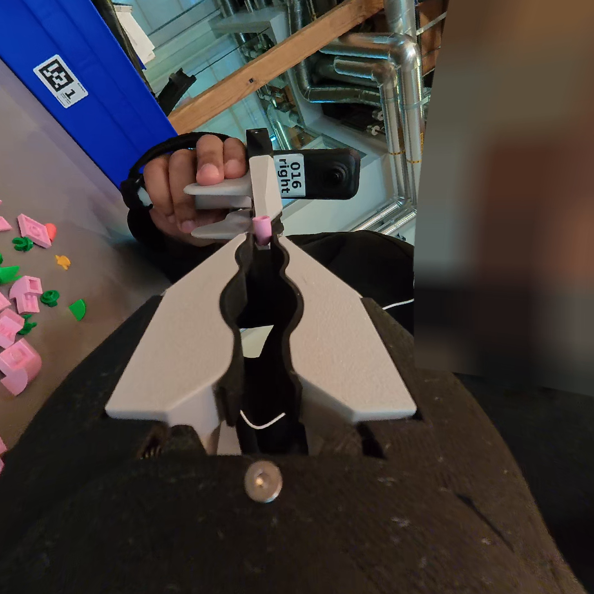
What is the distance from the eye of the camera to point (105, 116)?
1.033 ft

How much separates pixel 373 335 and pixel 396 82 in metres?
3.131

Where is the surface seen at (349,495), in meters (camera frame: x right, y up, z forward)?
(0.007, -0.030, 0.053)

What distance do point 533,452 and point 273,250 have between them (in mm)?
272

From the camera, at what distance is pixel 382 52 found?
2318 mm

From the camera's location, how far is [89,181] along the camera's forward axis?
0.296 m

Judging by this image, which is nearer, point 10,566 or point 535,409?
point 10,566

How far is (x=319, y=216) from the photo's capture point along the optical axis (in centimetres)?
344.8

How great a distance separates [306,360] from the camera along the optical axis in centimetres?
7.8

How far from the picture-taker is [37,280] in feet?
0.449

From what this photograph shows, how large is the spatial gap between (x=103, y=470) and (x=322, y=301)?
2.52 inches

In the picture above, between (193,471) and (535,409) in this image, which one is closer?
(193,471)

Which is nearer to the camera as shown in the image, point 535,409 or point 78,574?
point 78,574

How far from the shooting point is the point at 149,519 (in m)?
0.048

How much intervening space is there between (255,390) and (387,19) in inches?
122.15

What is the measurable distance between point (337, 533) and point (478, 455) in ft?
0.102

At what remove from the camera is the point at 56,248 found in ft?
0.599

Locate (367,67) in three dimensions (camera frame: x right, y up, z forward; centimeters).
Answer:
(58.7, 198.6, 258.1)

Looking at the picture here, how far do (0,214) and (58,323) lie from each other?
69 mm

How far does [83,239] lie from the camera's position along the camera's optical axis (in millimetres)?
220

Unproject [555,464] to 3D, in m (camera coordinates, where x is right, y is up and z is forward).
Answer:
(0.186, -0.120, 0.267)
